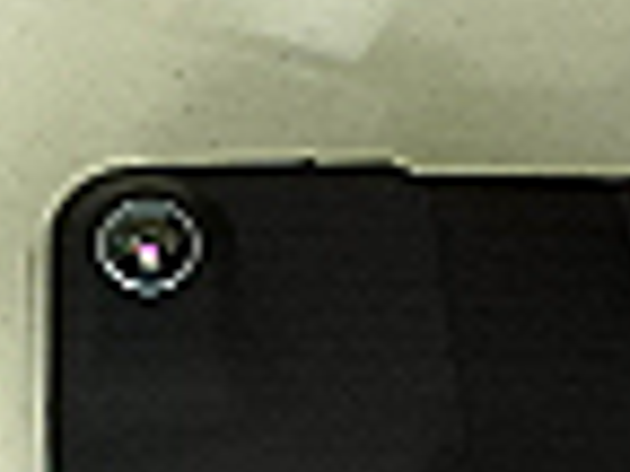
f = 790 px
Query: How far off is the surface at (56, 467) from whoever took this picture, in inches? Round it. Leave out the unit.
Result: 17
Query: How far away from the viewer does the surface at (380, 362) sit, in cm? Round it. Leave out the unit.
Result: 45
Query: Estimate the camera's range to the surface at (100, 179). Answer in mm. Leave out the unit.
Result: 472
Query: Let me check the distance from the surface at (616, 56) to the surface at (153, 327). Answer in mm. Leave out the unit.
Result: 708
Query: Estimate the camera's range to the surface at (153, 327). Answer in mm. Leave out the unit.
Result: 447
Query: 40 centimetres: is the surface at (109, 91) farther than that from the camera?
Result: yep
